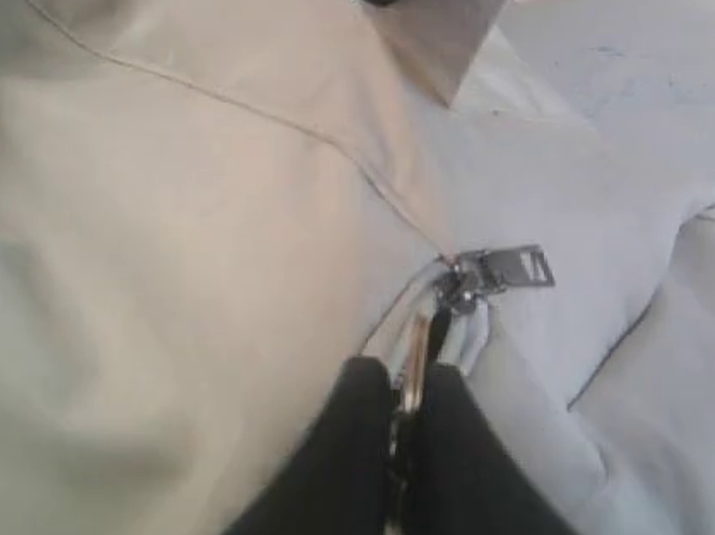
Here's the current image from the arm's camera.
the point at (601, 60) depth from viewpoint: 39cm.
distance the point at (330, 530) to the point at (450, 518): 1cm.
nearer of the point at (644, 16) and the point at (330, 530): The point at (330, 530).
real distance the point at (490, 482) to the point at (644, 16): 36cm.
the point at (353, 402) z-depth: 10cm.
